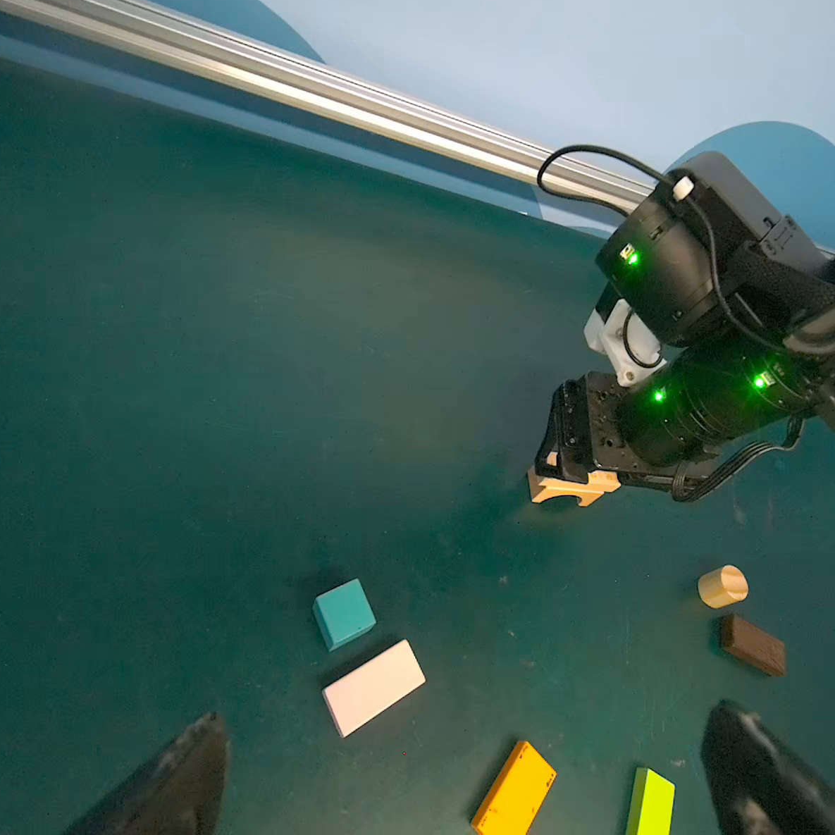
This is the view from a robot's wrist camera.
If the lime green brick at (654, 792) were pushed sideways until it fit snugly against the teal cube at (344, 616), which way would it travel in the photo, left or right?
Left
Would choosing the teal cube at (344, 616) be an error if the request was for whichever of the teal cube at (344, 616) and the lime green brick at (654, 792) is further right in the image?
Yes
